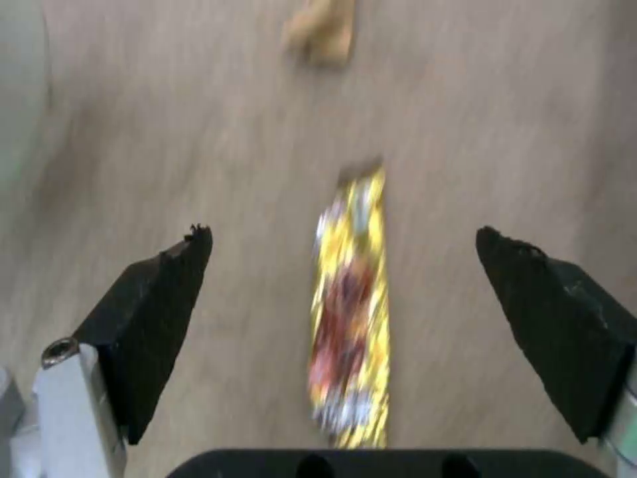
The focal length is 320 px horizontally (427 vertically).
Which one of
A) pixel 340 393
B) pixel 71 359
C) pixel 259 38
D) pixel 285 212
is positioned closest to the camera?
pixel 71 359

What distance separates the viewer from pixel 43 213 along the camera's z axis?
14.70 inches

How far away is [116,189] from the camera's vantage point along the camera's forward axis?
1.215 ft

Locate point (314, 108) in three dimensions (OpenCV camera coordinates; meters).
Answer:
(-0.007, -0.113, 0.369)

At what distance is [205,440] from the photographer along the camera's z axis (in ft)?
0.936

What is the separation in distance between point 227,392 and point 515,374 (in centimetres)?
25.1

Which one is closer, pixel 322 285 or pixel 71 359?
pixel 71 359

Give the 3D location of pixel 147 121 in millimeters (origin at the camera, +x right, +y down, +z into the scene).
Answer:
(-211, -109, 393)

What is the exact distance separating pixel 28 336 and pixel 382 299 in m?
0.363

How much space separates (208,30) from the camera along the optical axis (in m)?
0.423

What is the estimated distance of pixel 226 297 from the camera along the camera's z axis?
0.319m

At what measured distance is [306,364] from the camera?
293 millimetres

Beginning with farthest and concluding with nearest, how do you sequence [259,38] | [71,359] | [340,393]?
[259,38] → [340,393] → [71,359]

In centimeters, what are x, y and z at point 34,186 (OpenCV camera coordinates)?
(-34.3, -4.9, 38.6)

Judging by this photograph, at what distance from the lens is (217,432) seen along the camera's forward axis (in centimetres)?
28.6

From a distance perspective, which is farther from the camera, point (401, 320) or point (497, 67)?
point (497, 67)

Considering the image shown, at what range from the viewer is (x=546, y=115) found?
333 mm

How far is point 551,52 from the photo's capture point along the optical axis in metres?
0.353

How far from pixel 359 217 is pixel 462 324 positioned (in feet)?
0.383

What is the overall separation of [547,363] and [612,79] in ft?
1.225

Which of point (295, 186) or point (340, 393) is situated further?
point (295, 186)

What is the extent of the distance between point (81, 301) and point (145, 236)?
8.0 cm

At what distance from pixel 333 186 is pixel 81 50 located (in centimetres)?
38.8
